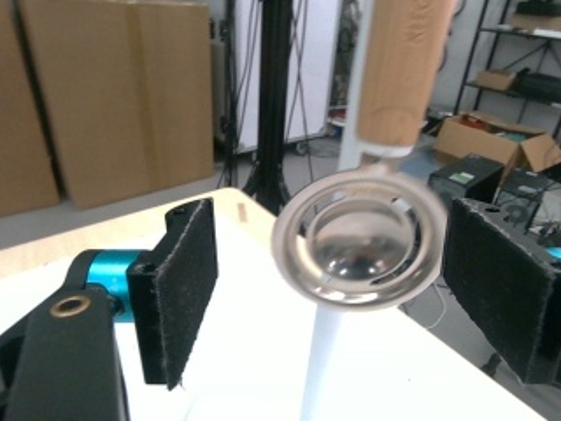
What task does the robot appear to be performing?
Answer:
The gripper appears to be positioned around a metal utensil with a wooden handle, possibly in order to grasp or move it.
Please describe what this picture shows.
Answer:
A round, shiny metal utensil with a wooden handle is seen between two black gripper fingers above a white table, with cardboard boxes and shelving in the room behind.
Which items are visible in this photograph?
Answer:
The photograph shows a round metal utensil with a wooden handle, black gripper fingers, a white tabletop, cardboard boxes, a black stand and dark metal shelving.
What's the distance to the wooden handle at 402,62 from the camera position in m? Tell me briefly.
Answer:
About 0.13 m from the camera.
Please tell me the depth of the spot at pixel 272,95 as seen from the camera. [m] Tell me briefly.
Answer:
Close to 1.32 m.
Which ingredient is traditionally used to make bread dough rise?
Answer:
Yeast
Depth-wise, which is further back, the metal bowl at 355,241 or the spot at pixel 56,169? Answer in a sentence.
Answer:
I'd go with the spot at pixel 56,169.
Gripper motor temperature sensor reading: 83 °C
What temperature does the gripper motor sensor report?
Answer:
The gripper motor sensor reports a temperature of 83 °C.
